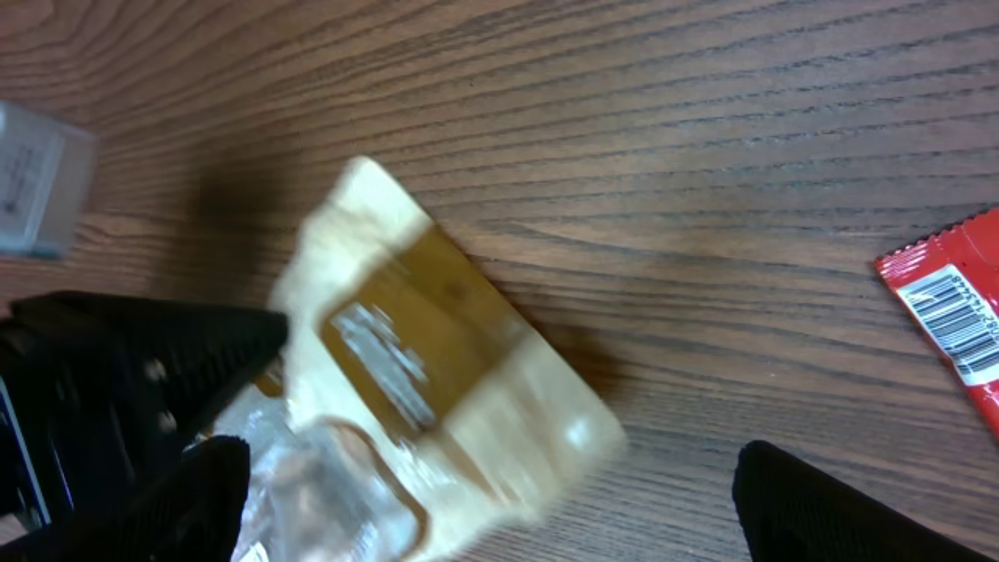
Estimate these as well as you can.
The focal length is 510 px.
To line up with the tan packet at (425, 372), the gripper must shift left.
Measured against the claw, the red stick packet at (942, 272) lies right.
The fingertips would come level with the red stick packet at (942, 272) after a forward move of 0.065 m.
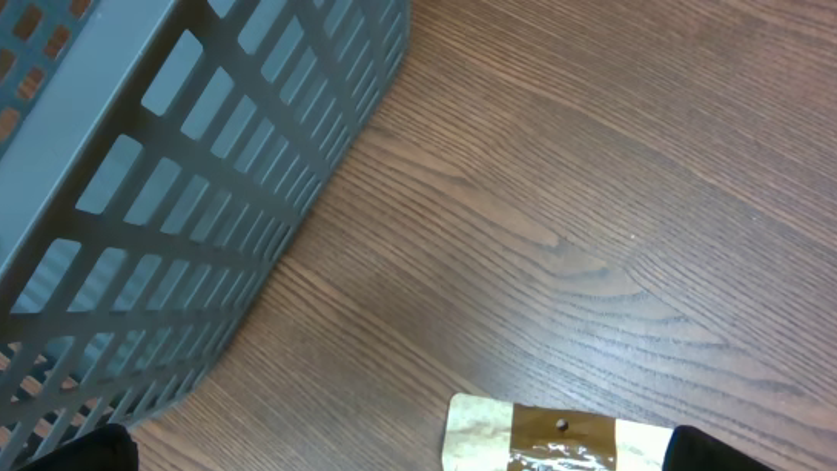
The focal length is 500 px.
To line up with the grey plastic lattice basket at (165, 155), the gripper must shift left.
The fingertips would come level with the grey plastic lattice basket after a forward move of 0.096 m.
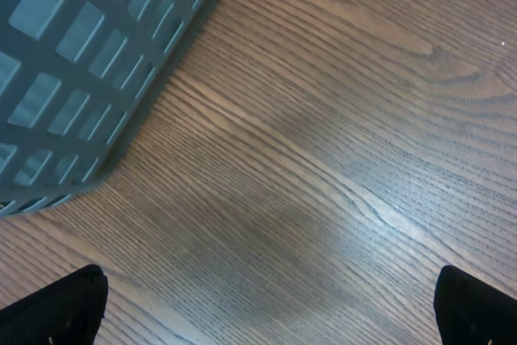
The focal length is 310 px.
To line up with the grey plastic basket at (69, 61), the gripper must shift left.
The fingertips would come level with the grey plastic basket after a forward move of 0.077 m.
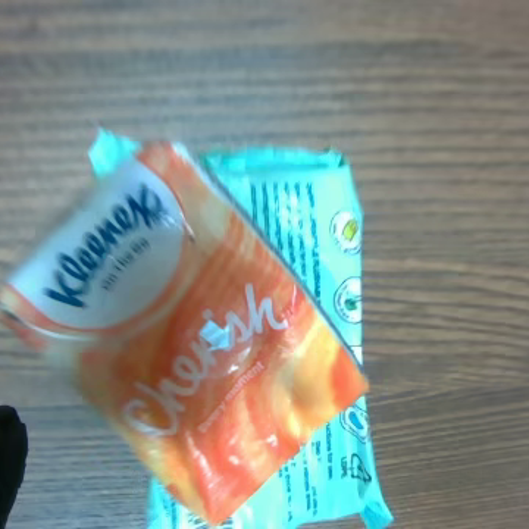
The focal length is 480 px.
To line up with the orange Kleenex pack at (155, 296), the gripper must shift left.
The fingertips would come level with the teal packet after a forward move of 0.055 m.
